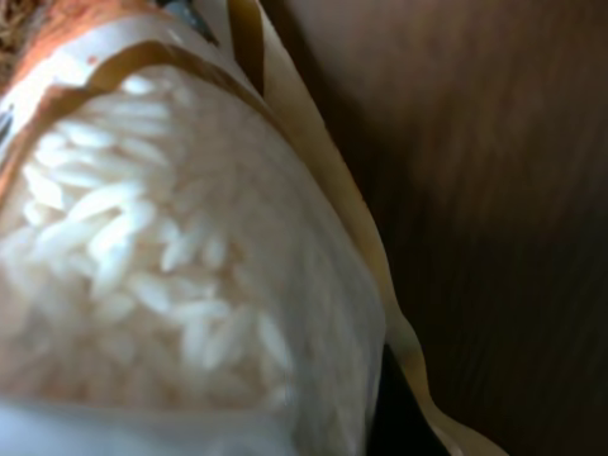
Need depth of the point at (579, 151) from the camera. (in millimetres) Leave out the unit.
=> 81
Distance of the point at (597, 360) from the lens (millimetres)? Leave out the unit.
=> 97
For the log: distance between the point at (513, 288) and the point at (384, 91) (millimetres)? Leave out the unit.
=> 51
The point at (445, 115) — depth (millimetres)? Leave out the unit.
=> 79
